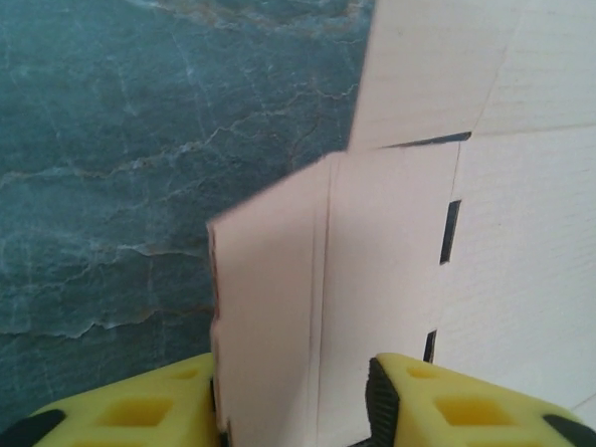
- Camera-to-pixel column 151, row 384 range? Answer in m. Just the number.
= 0.073
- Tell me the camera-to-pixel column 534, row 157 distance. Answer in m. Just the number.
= 0.128
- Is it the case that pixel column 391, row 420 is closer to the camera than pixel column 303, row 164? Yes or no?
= yes
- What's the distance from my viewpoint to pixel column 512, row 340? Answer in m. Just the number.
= 0.154
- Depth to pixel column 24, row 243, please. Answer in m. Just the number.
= 0.100
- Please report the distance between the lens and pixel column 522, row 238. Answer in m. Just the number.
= 0.139
